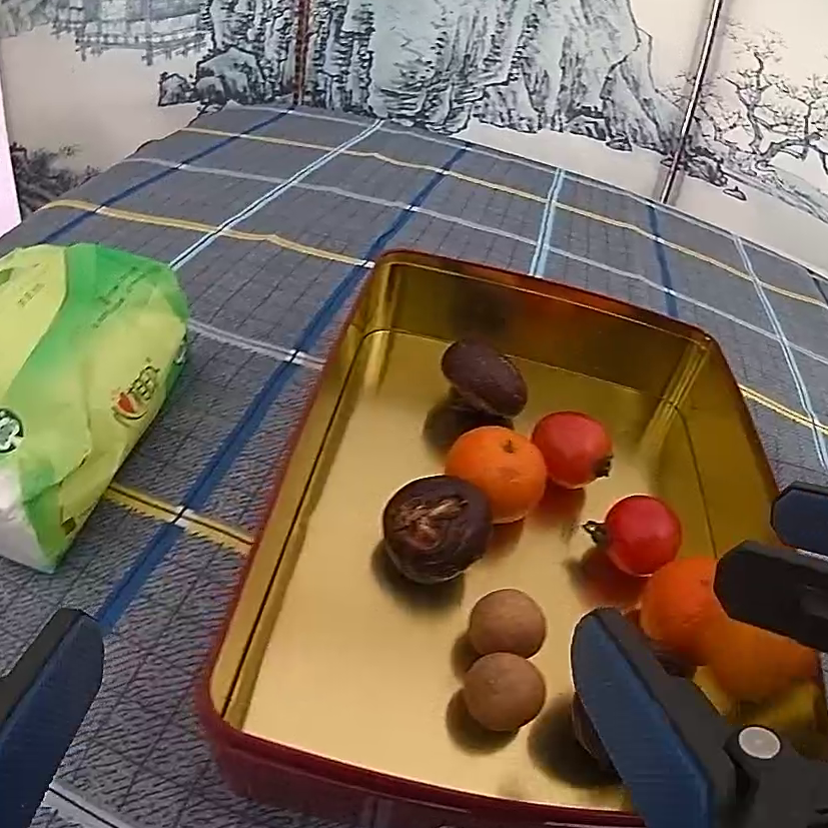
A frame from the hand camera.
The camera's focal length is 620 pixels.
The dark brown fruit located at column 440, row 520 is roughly 36 millimeters across.
